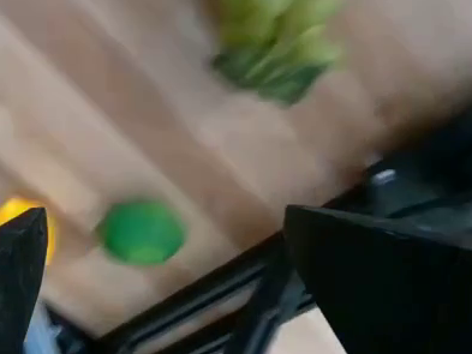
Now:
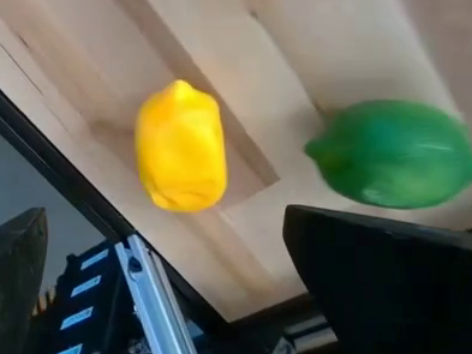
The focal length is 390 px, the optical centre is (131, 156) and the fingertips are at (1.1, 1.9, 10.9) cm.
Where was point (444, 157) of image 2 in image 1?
[162, 237]
